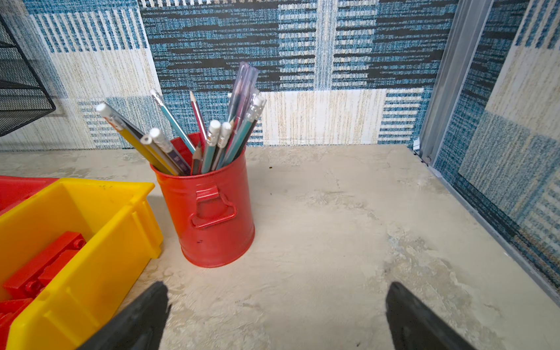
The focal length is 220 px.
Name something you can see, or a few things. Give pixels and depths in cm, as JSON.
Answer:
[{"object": "red pencil cup", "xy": [210, 213], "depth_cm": 20.9}, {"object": "yellow bin", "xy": [106, 261], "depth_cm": 19.0}]

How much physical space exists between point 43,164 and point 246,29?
19.47 inches

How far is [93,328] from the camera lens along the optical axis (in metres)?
0.176

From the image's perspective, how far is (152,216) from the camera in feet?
0.789

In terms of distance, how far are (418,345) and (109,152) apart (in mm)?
612

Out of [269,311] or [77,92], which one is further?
[77,92]

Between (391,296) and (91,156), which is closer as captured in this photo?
(391,296)

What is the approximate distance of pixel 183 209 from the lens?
0.683 ft

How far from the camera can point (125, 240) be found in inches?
8.17

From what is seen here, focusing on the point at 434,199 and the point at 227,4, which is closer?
the point at 434,199

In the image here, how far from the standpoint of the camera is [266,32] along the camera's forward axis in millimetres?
415

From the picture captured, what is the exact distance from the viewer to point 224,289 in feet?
0.748

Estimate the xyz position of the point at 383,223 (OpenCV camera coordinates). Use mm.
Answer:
(138, 60, 298)

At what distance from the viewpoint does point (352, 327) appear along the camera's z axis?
19.8 cm

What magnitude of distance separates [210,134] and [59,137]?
617mm

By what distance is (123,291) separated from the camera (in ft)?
0.705

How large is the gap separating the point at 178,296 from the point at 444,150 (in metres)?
0.520

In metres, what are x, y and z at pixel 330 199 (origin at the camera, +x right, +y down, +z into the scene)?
(0.077, 0.035, 0.340)
